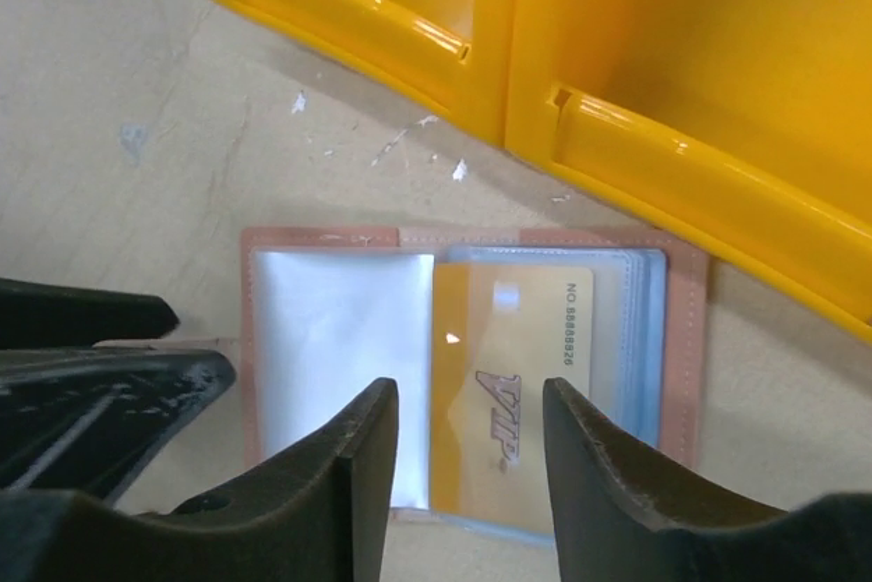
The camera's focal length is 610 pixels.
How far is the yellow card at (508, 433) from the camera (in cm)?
20.0
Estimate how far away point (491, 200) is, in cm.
20.5
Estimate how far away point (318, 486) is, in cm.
8.1
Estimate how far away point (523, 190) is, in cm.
20.1
